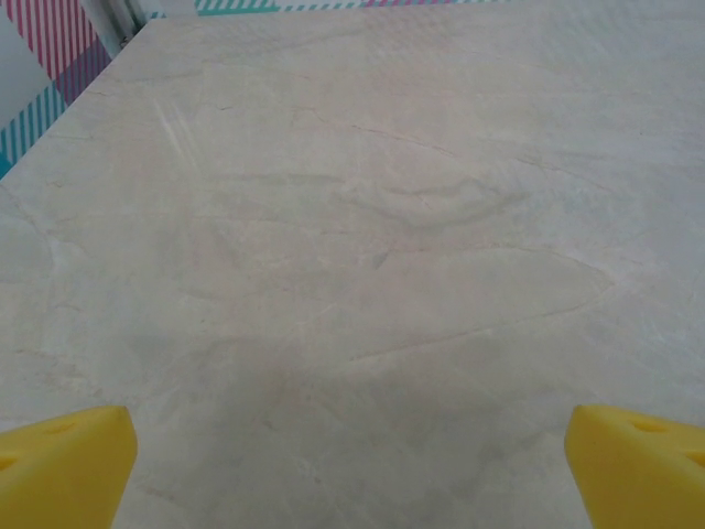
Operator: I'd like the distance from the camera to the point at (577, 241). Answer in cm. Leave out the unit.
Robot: 20.1
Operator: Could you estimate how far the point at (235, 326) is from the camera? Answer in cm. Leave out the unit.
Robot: 19.3
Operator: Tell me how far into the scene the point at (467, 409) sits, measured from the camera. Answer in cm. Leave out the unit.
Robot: 15.9
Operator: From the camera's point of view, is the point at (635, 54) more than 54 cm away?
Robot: No
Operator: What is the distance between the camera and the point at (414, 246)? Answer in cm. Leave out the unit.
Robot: 21.0
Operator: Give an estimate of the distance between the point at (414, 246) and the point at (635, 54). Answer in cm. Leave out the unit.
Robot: 22.7
